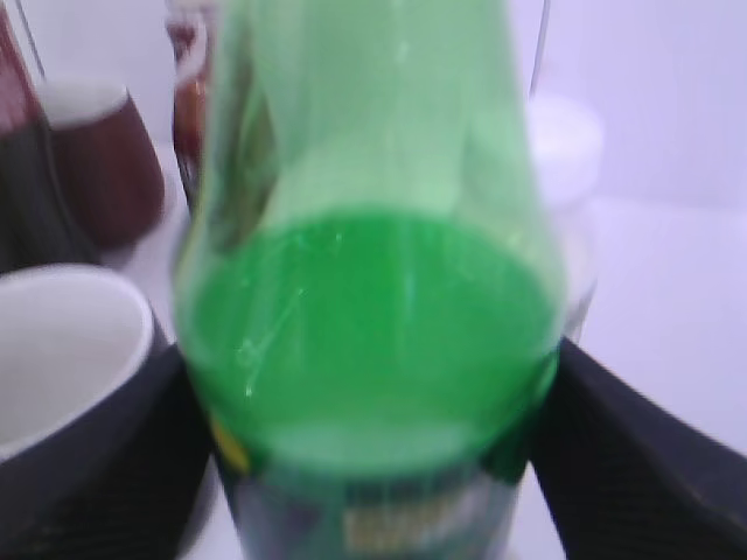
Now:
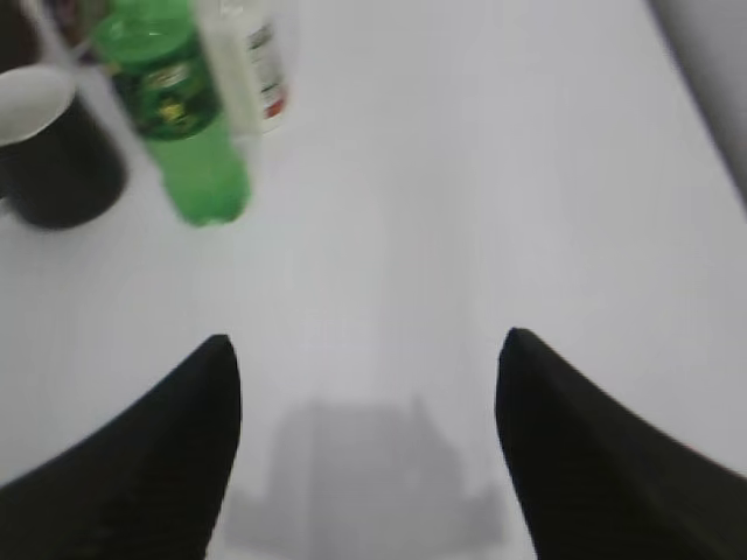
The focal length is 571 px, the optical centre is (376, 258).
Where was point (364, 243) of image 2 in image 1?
out of view
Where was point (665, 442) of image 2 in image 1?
on the gripper
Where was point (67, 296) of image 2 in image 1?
out of view
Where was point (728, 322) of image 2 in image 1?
out of view
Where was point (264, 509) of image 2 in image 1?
out of view
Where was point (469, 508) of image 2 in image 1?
out of view
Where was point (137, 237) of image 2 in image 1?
out of view
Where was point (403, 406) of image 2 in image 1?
out of view
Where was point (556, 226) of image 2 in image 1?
out of view
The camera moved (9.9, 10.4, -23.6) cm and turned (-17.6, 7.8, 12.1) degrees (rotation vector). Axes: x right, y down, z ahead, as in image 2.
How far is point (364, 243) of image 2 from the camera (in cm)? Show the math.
Same point in image 1: out of view, so can't triangulate
Depth ≈ 39.8 cm
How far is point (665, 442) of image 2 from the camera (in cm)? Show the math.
Same point in image 1: it moves with the camera, so can't triangulate
Depth ≈ 7.8 cm
